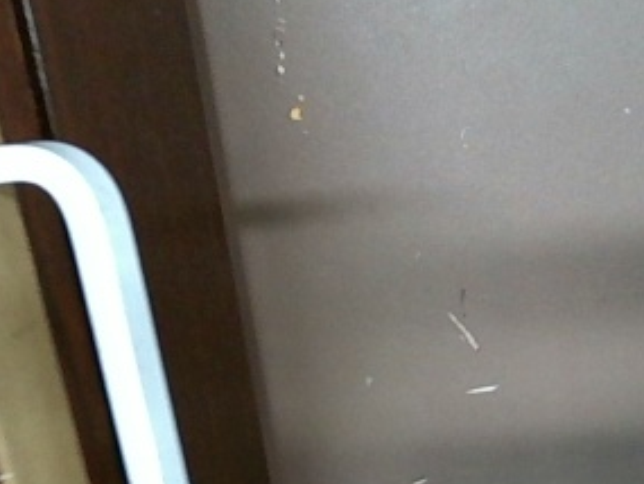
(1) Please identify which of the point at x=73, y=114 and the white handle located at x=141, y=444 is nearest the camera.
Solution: The white handle located at x=141, y=444.
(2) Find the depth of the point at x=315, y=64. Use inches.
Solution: About 12.5in.
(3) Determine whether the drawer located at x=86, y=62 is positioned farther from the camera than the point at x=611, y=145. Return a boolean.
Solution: False
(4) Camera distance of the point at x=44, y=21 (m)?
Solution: About 0.224m.
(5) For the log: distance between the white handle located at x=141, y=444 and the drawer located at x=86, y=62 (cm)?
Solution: About 11.3cm.
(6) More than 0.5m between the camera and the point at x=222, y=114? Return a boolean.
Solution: False
